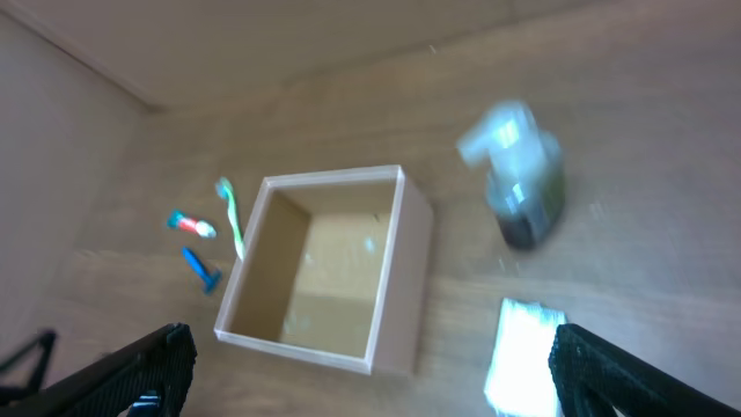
the bottle left/right of gripper - Right
forward gap from the jaw tips along the approach axis to the bottle - 20.4cm
